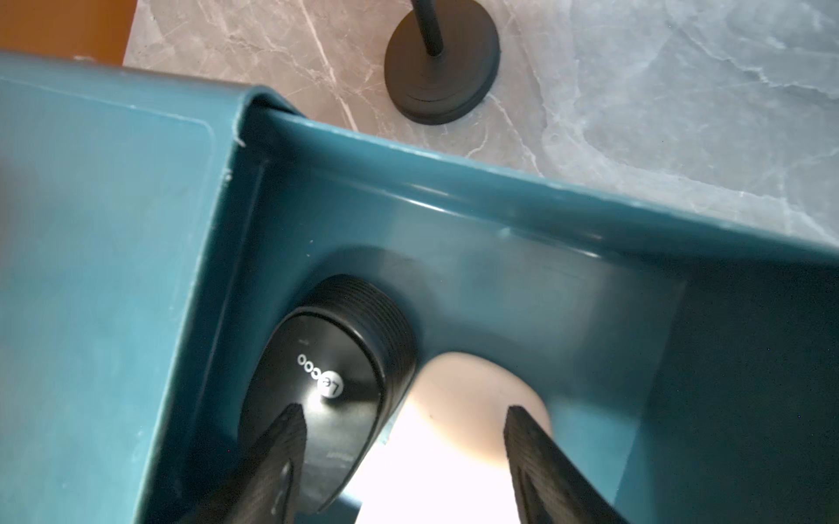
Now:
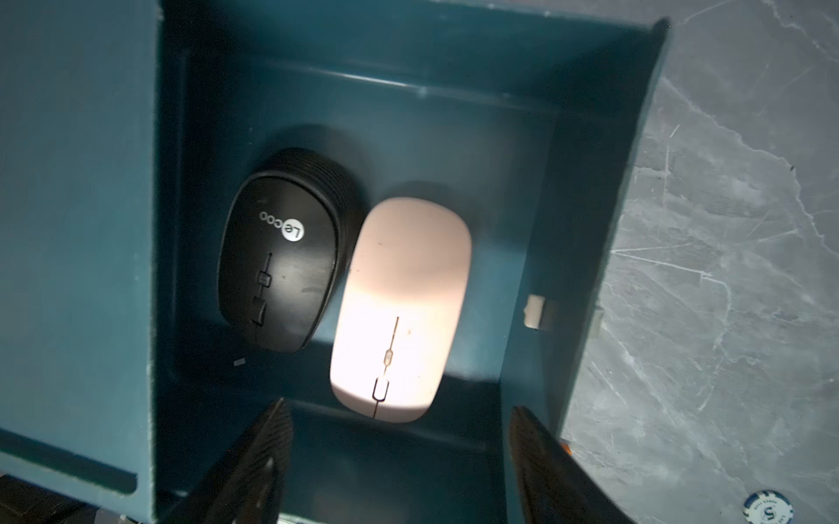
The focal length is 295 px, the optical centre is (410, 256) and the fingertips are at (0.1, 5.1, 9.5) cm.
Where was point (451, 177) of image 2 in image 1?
[530, 335]
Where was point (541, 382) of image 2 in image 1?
out of view
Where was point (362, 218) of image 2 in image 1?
[413, 370]
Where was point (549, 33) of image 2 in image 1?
[715, 238]
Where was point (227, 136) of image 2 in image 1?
[287, 245]
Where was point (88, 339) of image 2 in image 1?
[79, 485]
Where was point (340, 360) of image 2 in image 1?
out of view
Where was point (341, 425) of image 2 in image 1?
out of view
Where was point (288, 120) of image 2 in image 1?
[350, 237]
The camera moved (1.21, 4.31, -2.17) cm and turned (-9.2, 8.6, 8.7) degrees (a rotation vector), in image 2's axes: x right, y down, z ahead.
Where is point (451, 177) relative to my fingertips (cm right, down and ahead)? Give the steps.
In image 1: (530, 335)
Lens distortion: small, but non-square pixels can throw off triangulation
Depth by eye ~ 15.6 cm
Right of the camera ~ 2.2 cm
Down from the camera ~ -3.9 cm
From the fingertips = (right, down, depth) - fingertips = (2.2, -3.9, 15.6) - (0.1, 5.1, 9.5) = (2.1, -9.0, 6.1) cm
If I closed now, would that point be between the fingertips? no
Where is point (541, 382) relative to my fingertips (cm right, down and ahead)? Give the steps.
In image 1: out of view, so can't triangulate
Depth by eye ~ 11.7 cm
Right of the camera ~ 5.2 cm
Down from the camera ~ 4.7 cm
From the fingertips = (right, down, depth) - fingertips = (5.2, 4.7, 11.7) - (0.1, 5.1, 9.5) = (5.1, -0.4, 2.2) cm
If I closed now, would that point be between the fingertips? no
